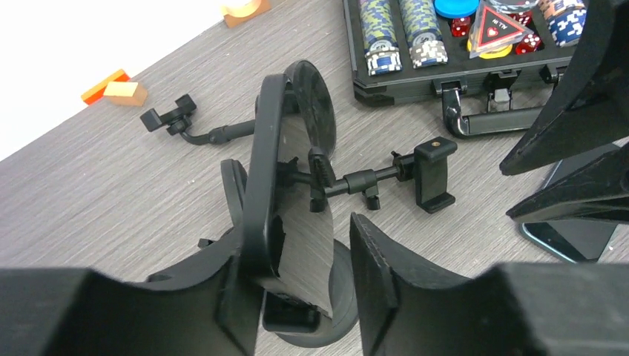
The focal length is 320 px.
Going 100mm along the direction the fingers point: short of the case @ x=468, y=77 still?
Yes.

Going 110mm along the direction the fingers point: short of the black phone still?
No.

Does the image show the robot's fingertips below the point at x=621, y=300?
No.

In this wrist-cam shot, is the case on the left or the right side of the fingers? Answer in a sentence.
Horizontally, the case is offset from the gripper to the right.

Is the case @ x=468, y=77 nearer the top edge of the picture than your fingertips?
Yes.

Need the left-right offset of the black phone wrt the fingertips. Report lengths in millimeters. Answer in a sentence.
To line the gripper up with the black phone, it needs to move 261mm to the right.

